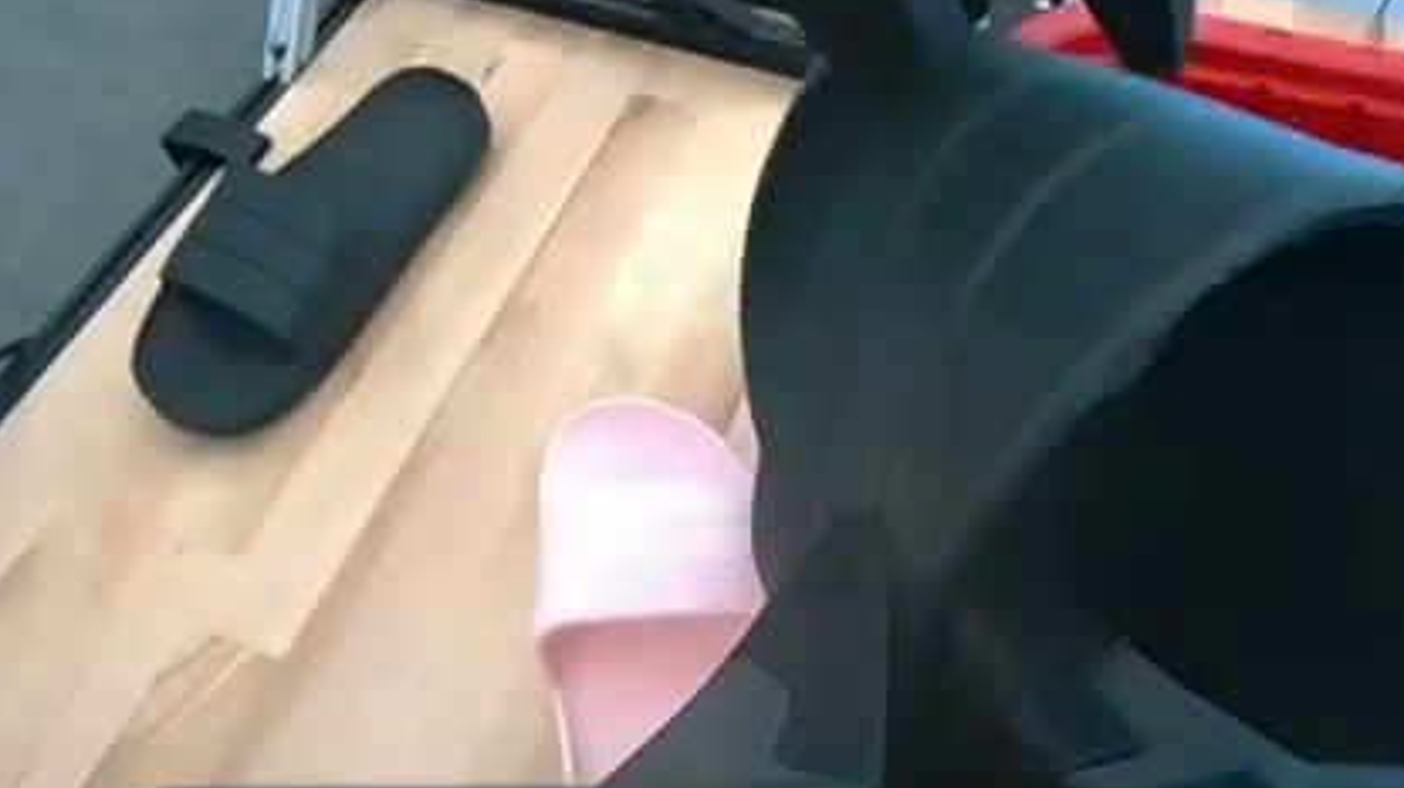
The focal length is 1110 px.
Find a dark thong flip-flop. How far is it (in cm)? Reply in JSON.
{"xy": [306, 235], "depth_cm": 53.1}
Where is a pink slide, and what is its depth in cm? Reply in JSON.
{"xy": [651, 593], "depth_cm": 42.3}
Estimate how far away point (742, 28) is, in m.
0.663
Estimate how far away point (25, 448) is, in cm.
52.3
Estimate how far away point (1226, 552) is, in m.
0.134
